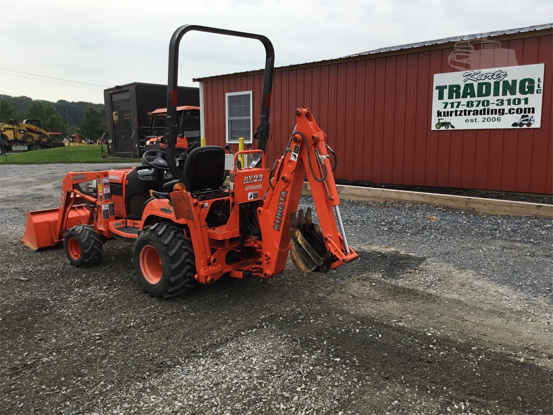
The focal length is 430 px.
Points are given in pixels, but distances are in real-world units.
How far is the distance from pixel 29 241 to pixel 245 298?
3817mm

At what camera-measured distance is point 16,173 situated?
56.5ft

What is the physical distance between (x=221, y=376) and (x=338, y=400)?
828 millimetres

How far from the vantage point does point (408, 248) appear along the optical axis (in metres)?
6.01

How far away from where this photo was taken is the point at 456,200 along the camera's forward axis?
8047mm

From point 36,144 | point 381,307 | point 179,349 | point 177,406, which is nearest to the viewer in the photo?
point 177,406

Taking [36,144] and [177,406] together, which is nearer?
[177,406]

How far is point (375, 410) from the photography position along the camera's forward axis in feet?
8.54

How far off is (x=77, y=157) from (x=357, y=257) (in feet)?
76.9

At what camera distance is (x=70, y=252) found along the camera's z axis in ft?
18.2

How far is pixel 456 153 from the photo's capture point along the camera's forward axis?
30.0 feet

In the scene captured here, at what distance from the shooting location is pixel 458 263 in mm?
5301

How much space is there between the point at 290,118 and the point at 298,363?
29.4 ft

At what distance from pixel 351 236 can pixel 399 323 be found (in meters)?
3.03

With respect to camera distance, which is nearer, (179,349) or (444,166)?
(179,349)

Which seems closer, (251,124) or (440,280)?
(440,280)

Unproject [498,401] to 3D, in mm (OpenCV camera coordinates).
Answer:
(1371, 1199, 2658)

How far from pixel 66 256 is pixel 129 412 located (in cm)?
392

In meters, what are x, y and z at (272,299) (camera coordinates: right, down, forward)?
(-0.04, 0.93, 4.32)

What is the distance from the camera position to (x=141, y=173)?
17.7ft

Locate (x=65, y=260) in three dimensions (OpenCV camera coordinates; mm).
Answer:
(-2831, 712, 5770)

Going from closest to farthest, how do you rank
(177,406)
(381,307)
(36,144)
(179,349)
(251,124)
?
(177,406) → (179,349) → (381,307) → (251,124) → (36,144)

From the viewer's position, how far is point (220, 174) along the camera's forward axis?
178 inches
